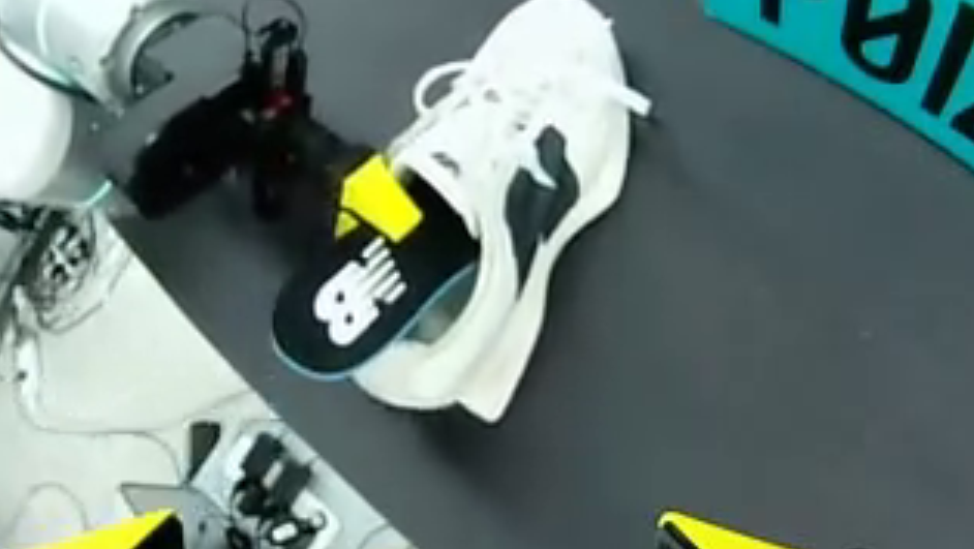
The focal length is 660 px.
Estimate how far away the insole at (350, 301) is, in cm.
33.3
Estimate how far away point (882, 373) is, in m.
0.305
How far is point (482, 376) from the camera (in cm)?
37.0
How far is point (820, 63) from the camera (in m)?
0.349
